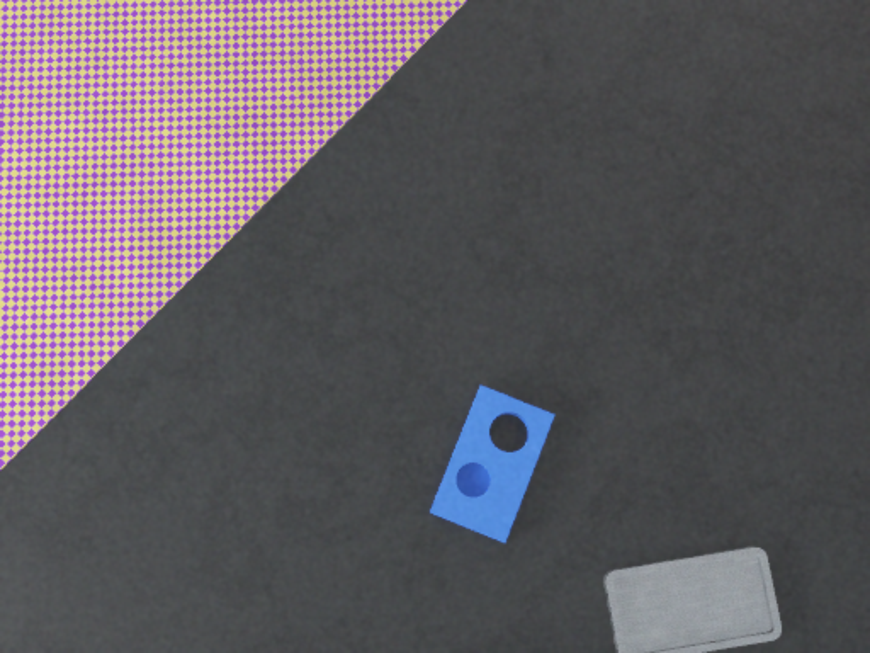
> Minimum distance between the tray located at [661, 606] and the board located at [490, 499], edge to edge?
About 7.7 cm.
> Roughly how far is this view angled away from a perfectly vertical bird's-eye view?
About 9 degrees.
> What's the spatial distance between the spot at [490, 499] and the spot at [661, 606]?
About 14.6 cm.
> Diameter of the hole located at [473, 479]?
About 2.5 cm.
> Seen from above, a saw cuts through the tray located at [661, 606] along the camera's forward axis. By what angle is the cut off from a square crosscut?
About 9 degrees.
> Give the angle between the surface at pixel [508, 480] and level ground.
About 0 degrees.
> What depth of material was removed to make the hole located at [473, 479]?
About 1.0 cm.
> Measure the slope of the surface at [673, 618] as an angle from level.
About 0 degrees.
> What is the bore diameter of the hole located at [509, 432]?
About 2.9 cm.
